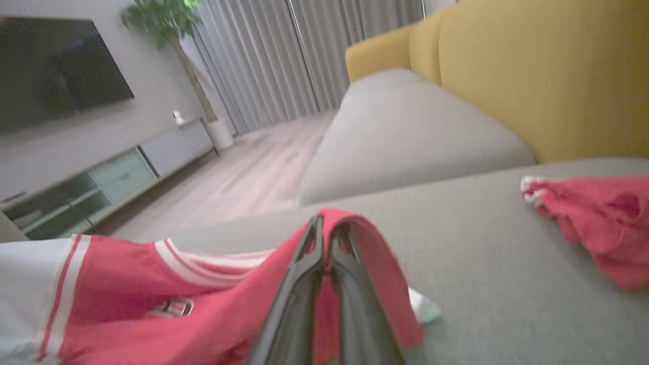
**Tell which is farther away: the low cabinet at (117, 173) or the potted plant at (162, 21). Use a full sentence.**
Of the low cabinet at (117, 173) and the potted plant at (162, 21), the more distant from the viewpoint is the potted plant.

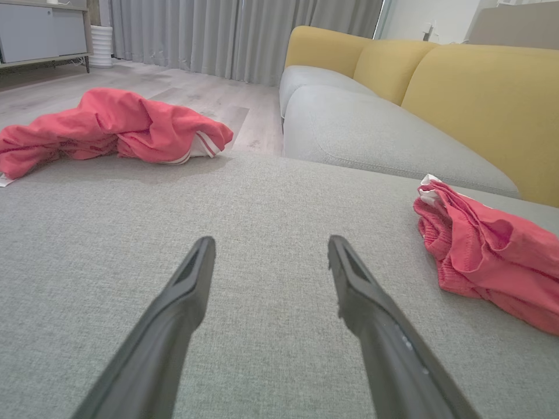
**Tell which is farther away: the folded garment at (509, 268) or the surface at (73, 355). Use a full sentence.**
Of the folded garment at (509, 268) and the surface at (73, 355), the more distant from the viewpoint is the folded garment at (509, 268).

